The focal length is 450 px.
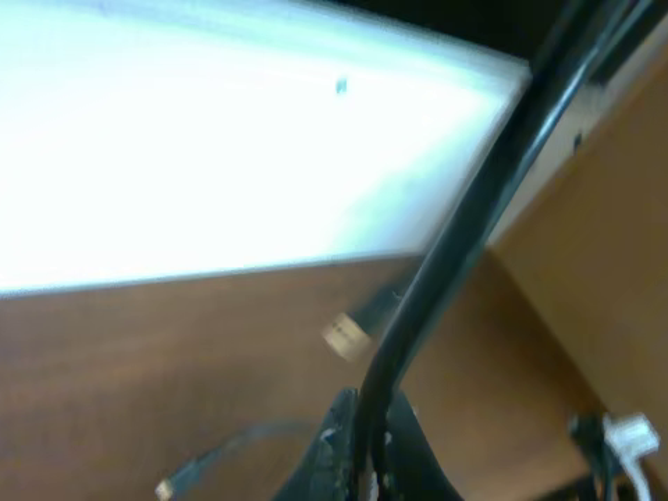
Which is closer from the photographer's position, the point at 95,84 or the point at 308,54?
the point at 95,84

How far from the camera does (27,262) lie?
0.55m

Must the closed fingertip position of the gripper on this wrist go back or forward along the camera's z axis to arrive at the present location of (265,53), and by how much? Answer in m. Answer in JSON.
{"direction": "forward", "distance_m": 0.361}

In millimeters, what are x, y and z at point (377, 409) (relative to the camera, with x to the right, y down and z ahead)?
(8, 28, 80)

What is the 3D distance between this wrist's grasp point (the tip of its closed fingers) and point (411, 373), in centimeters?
64.3

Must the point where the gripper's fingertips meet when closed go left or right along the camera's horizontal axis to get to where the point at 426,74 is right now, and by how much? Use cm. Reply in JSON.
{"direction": "right", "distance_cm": 10.8}

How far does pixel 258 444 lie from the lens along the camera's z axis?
554 mm

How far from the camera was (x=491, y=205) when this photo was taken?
0.213 feet

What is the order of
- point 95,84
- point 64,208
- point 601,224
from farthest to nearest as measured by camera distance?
point 601,224 → point 64,208 → point 95,84

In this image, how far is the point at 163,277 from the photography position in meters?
0.66

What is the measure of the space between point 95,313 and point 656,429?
36.33 inches

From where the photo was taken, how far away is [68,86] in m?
0.41

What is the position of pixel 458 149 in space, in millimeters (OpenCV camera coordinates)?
(197, -159, 697)

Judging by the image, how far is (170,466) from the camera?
0.51 metres

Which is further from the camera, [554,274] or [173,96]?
[554,274]

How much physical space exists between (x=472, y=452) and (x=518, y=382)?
192mm

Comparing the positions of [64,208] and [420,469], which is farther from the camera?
[64,208]

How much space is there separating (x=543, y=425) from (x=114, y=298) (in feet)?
2.27

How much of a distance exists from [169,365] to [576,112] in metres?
0.76

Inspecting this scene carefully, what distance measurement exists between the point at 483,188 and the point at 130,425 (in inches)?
21.89

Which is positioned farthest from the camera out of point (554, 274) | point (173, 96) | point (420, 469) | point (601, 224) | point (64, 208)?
point (554, 274)

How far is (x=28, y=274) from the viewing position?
1.840 ft

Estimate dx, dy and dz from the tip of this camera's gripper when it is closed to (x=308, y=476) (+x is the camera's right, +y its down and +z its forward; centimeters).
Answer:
(-1.2, -0.4, -3.4)

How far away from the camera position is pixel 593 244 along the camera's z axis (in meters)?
0.83

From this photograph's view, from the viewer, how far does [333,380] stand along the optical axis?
64.9 cm

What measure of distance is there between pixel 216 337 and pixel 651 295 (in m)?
0.73

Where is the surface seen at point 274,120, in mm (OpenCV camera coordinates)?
(-66, -148, 522)
